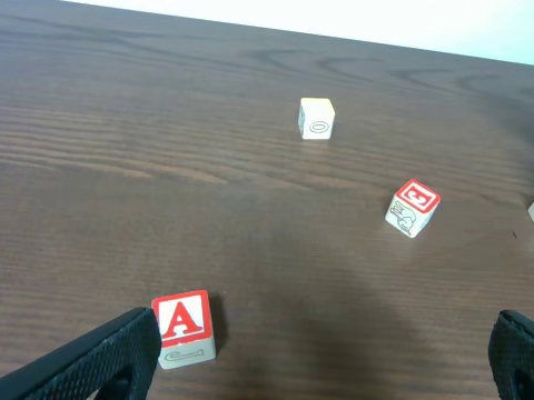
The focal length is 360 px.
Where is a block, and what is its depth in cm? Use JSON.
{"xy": [181, 310], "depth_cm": 19.9}
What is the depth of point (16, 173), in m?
0.28
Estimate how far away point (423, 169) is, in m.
0.37
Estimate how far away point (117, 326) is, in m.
0.08
